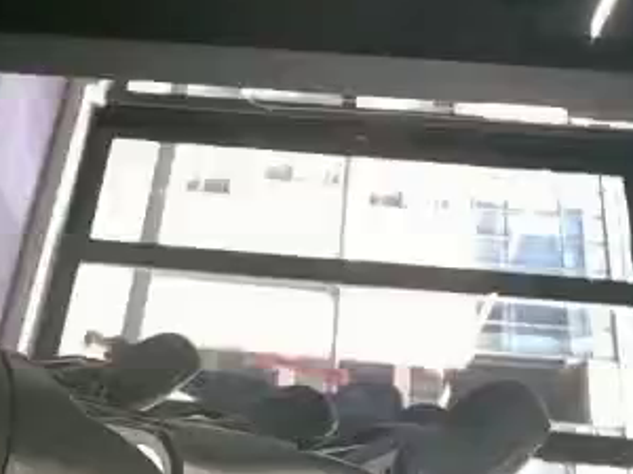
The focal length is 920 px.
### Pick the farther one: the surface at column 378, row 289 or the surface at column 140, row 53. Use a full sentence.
Of the surface at column 378, row 289 and the surface at column 140, row 53, the camera is farther from the surface at column 378, row 289.

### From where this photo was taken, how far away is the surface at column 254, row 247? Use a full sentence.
Along the camera's viewing axis, the surface at column 254, row 247 is 9.9 feet out.

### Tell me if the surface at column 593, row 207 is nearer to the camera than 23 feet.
yes

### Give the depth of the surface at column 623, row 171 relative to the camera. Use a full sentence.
Seen from the camera, the surface at column 623, row 171 lies at a depth of 9.8 feet.

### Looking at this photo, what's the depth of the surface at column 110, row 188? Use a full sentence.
Relative to the camera, the surface at column 110, row 188 sits at a depth of 10.4 feet.

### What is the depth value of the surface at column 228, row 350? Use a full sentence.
From where the picture was taken, the surface at column 228, row 350 is about 9.6 feet away.

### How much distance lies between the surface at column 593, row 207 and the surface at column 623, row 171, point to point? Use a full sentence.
A string stretched from the surface at column 593, row 207 to the surface at column 623, row 171 would measure 0.5 feet.

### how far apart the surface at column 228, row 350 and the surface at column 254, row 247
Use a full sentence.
Measured in 3D, the distance from the surface at column 228, row 350 to the surface at column 254, row 247 is 1.2 feet.

